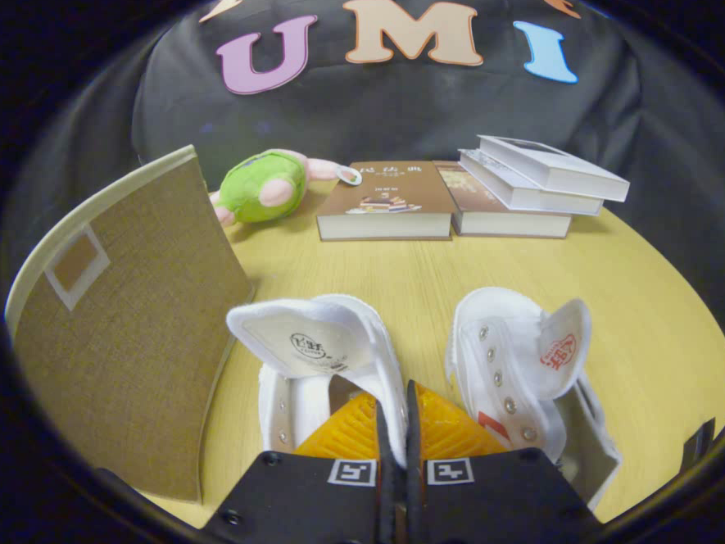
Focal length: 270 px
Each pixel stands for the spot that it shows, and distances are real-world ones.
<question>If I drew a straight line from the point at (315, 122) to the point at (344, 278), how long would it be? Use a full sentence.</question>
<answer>The actual distance between the point at (315, 122) and the point at (344, 278) is close to 21.5 inches.</answer>
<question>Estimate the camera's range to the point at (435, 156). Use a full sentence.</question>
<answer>Along the camera's viewing axis, the point at (435, 156) is 24.4 inches out.</answer>
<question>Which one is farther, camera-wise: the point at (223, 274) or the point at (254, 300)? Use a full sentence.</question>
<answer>Of the point at (223, 274) and the point at (254, 300), the more remote from the camera is the point at (254, 300).</answer>
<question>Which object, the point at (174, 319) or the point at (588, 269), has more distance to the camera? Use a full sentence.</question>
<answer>Between the point at (588, 269) and the point at (174, 319), the one that lies farther from the camera is the point at (588, 269).</answer>
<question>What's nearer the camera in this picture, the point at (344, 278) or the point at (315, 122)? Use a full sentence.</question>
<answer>The nearer to the camera, of the point at (344, 278) and the point at (315, 122), is the point at (344, 278).</answer>
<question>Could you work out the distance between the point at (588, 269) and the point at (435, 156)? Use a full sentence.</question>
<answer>The vector from the point at (588, 269) to the point at (435, 156) has a length of 20.2 inches.</answer>
